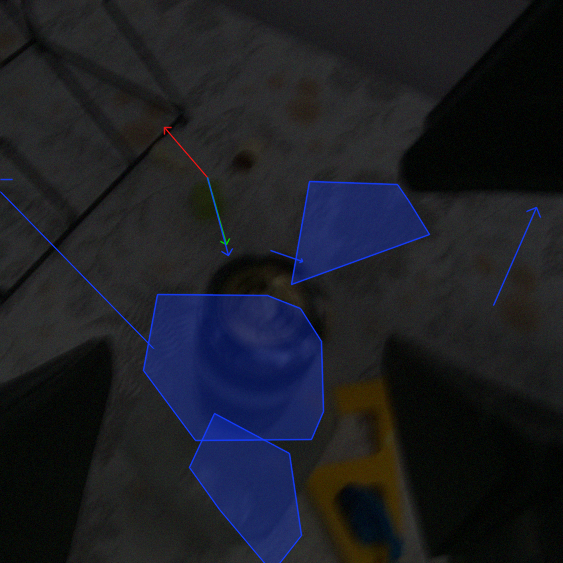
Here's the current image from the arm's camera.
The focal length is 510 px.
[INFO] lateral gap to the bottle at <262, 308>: 0.4 centimetres to the right
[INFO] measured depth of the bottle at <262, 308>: 10.6 centimetres
